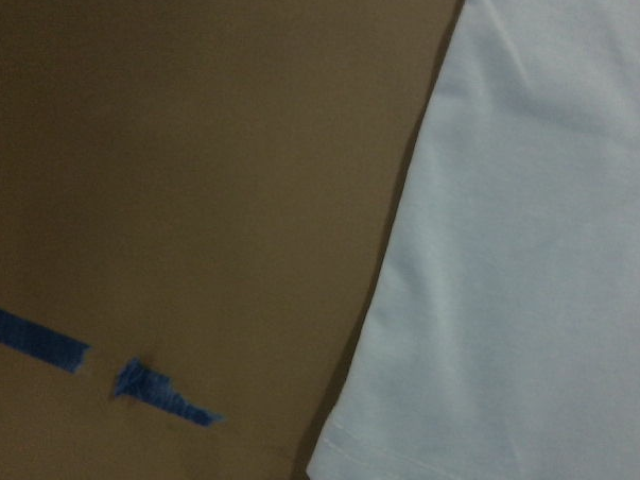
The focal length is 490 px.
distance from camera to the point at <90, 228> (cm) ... 17
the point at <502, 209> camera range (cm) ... 17
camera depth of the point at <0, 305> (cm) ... 16
